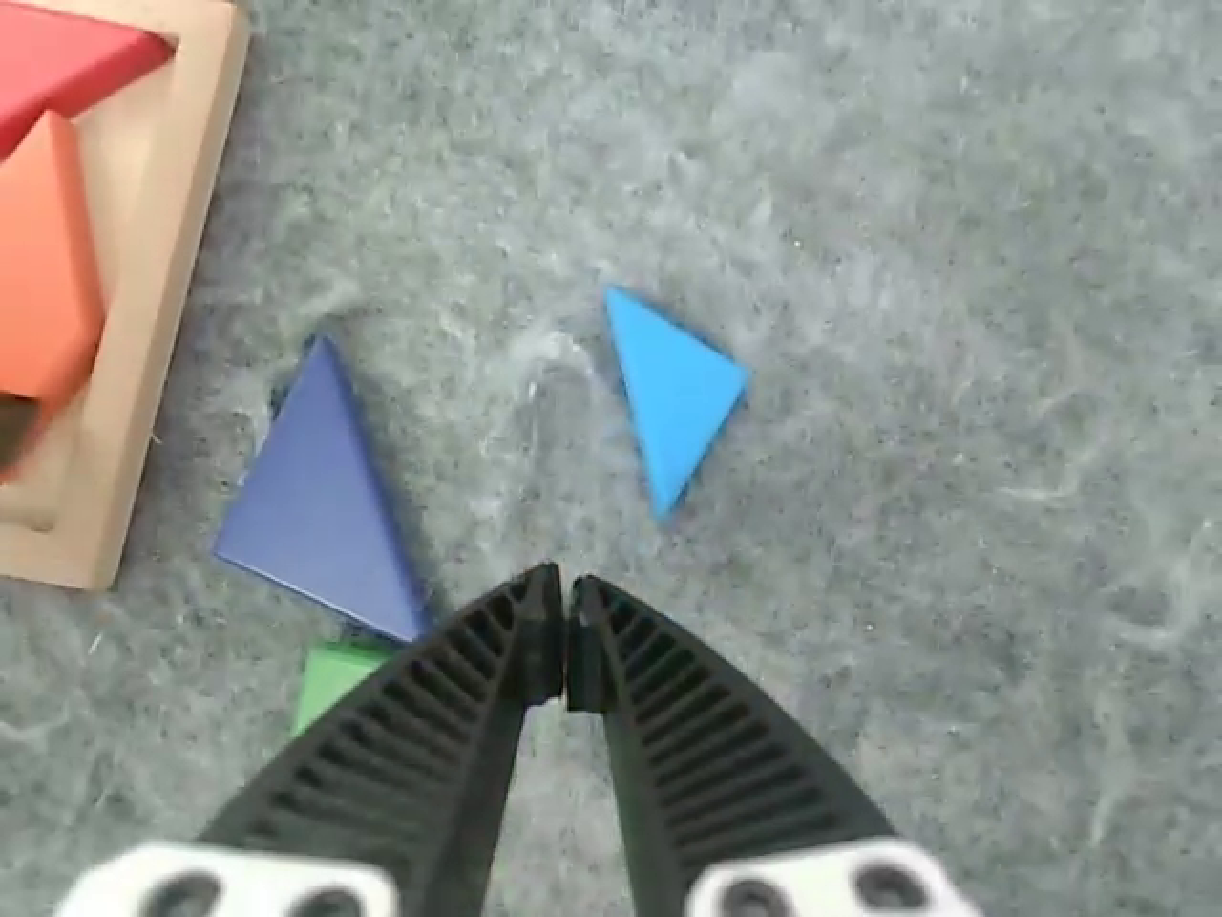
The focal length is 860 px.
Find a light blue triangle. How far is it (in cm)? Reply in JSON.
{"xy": [684, 386], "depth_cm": 17.5}
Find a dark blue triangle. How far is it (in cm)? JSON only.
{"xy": [308, 524], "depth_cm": 16.9}
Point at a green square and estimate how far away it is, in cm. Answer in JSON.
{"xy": [337, 667], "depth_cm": 16.7}
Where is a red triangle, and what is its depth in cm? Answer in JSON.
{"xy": [65, 62], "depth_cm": 17.2}
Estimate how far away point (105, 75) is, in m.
0.18
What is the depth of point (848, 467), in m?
0.18
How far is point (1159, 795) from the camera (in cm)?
18.0
